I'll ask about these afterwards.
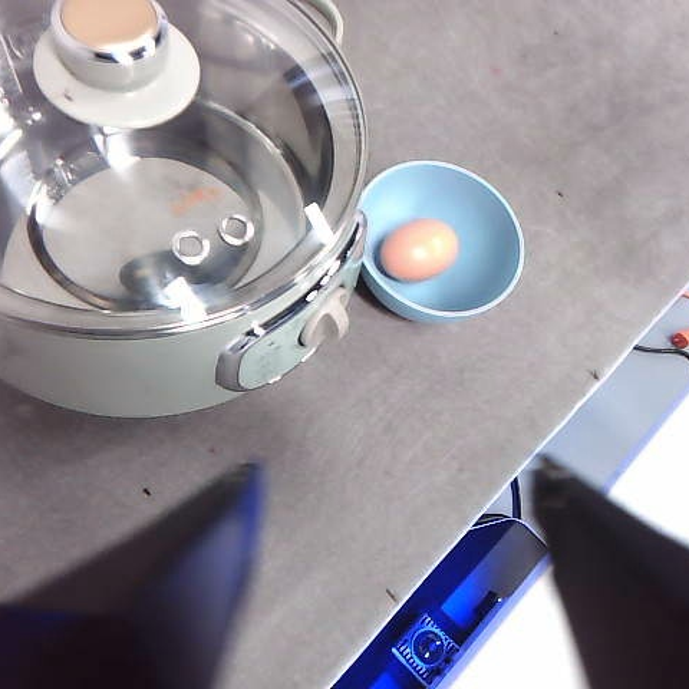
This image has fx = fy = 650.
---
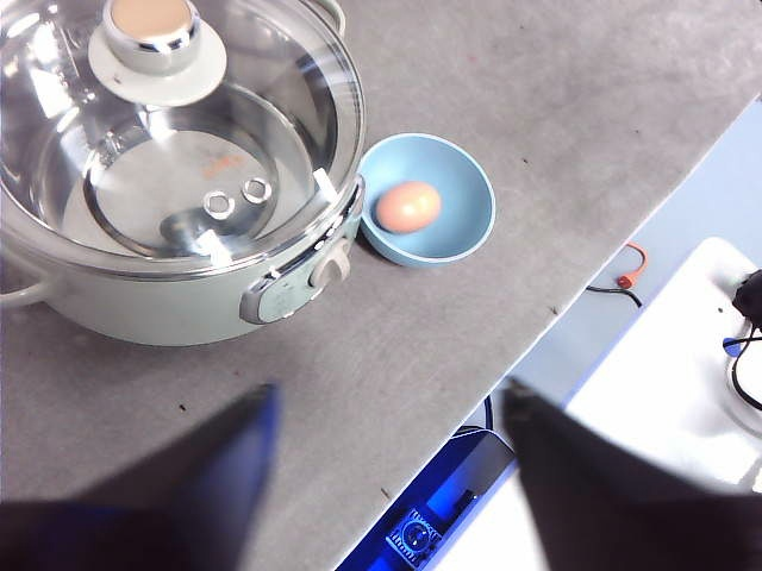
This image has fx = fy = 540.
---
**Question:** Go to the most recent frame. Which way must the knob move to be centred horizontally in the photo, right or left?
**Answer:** Right

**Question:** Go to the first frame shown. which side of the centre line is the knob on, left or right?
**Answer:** Left

